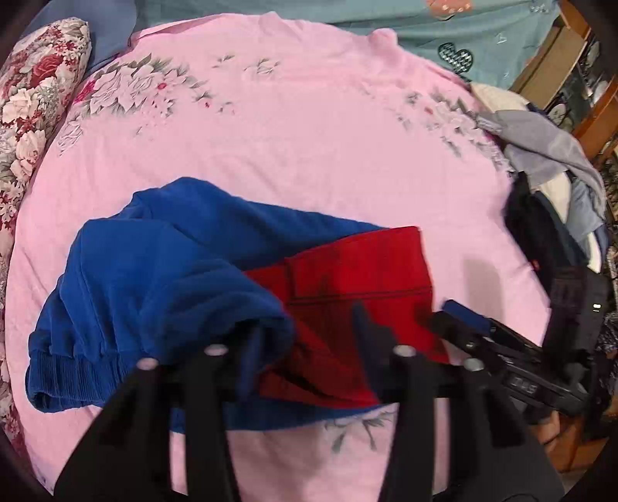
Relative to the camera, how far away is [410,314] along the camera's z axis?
0.18 meters

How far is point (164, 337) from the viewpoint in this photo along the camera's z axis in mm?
86

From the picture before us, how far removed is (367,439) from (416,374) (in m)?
0.14

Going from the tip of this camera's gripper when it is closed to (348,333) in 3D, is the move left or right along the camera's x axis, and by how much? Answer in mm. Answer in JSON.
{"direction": "right", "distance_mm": 28}

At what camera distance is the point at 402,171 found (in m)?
0.28

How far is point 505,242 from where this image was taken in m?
0.28

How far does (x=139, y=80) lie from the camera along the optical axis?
0.22 meters

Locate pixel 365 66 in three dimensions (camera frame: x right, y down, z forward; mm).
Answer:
(104, -325, 331)

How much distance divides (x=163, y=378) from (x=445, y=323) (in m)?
0.18

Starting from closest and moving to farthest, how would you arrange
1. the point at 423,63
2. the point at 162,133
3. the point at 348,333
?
the point at 348,333, the point at 162,133, the point at 423,63

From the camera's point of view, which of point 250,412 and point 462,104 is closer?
point 250,412

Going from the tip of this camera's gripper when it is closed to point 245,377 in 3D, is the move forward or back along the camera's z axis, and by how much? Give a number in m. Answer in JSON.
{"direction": "back", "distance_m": 0.061}

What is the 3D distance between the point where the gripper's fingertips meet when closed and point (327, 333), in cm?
4.1

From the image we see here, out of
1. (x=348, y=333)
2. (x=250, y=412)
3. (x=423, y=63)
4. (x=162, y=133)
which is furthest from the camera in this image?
(x=423, y=63)

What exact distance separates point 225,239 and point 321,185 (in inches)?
4.60

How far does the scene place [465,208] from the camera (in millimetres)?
283

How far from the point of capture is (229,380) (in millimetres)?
65

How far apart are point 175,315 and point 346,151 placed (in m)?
0.25

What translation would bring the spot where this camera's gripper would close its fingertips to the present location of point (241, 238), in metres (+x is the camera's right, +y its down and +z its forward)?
(-0.050, -0.040, 0.042)

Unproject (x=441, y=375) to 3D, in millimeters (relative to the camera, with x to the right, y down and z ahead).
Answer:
(45, 44, 63)

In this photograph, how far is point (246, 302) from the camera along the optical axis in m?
0.10

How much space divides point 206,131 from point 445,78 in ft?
2.02

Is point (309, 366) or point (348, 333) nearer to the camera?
point (309, 366)

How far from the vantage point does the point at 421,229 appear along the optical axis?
24.6 cm

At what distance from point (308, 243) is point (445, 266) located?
160 mm

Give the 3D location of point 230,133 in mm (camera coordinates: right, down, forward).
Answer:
(-88, -127, 237)
